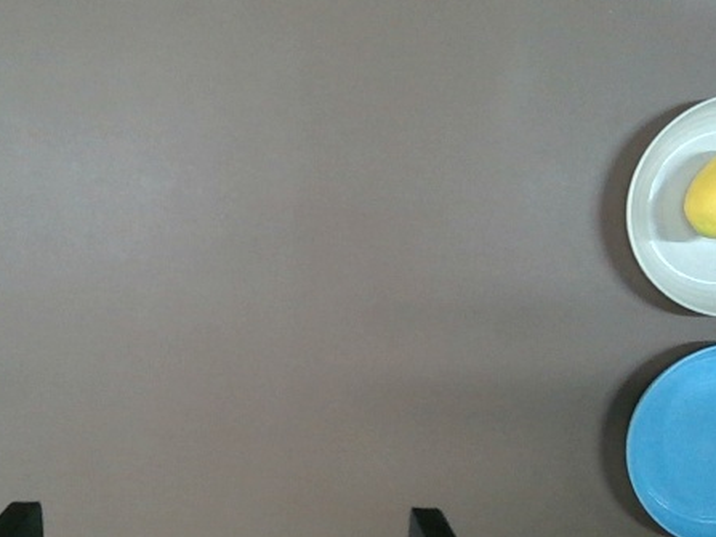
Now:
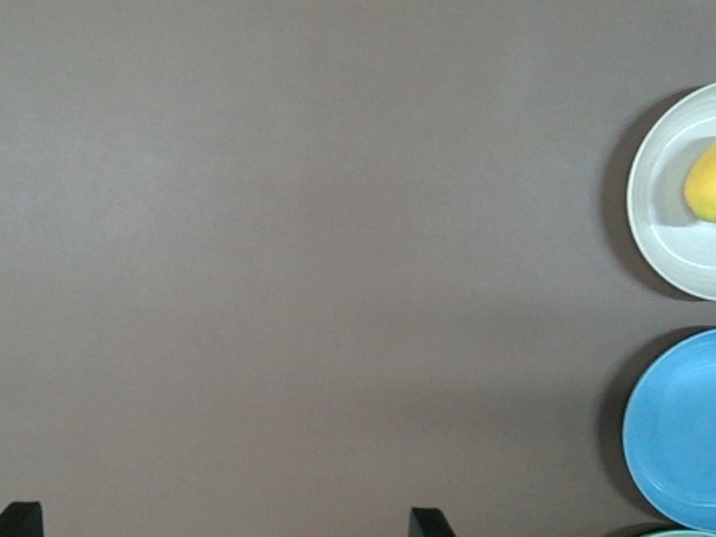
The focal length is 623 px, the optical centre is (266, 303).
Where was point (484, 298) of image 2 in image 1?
[484, 316]
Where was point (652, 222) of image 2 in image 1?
[652, 237]
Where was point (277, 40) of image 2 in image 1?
[273, 60]
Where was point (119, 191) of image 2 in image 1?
[116, 213]
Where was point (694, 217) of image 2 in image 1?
[694, 232]
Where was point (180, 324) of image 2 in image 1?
[179, 345]
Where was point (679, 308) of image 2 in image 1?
[681, 323]
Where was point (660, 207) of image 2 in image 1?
[660, 222]
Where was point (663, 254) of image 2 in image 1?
[664, 269]
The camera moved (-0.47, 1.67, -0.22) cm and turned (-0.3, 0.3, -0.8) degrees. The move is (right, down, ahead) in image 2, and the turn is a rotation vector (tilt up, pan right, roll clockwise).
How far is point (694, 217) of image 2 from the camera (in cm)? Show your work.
In image 1: (694, 232)
Lens distortion: small
Without the rotation = (694, 232) rotated by (0.3, -0.3, 0.8) degrees = (690, 235)
Disparity in y = 235 − 217 = 18 px
Pixels from centre = 235 − 303 = -68 px
Depth = (focal length × move down − pixels from centre × move ahead) ÷ disparity = (623 × 1.67 − (-68) × (-0.22)) ÷ 18 = (1040.41 − 14.96) ÷ 18 = 1025.45 ÷ 18 = 57.0 cm
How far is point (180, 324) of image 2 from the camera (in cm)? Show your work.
In image 1: (179, 345)
Lens distortion: small
Without the rotation = (179, 345) rotated by (0.3, -0.3, 0.8) degrees = (175, 341)
Disparity in y = 341 − 324 = 17 px
Pixels from centre = 341 − 303 = 38 px
Depth = (focal length × move down − pixels from centre × move ahead) ÷ disparity = (623 × 1.67 − 38 × (-0.22)) ÷ 17 = (1040.41 − (-8.36)) ÷ 17 = 1048.77 ÷ 17 = 61.7 cm
